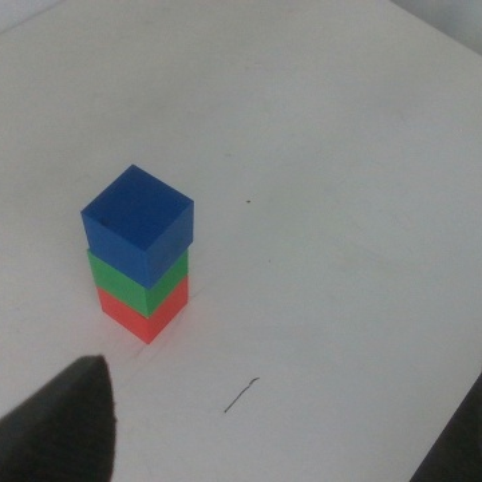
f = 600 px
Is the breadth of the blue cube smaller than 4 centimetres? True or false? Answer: false
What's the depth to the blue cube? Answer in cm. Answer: around 38.9 centimetres
